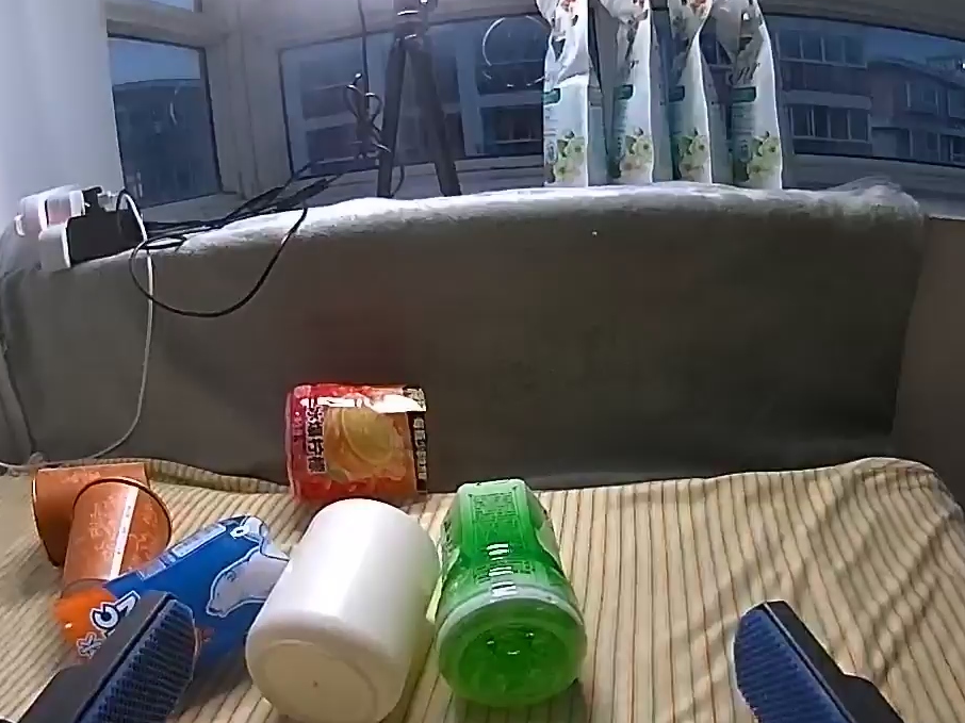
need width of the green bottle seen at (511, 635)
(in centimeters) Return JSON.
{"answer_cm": 5.7}
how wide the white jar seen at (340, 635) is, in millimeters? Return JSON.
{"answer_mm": 71}
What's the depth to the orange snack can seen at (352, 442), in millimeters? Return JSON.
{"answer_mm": 429}
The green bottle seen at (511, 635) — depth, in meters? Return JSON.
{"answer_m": 0.256}
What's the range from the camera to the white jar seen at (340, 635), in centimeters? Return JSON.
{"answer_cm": 24.5}
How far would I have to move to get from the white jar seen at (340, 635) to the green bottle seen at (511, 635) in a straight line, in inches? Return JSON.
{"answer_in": 2.7}
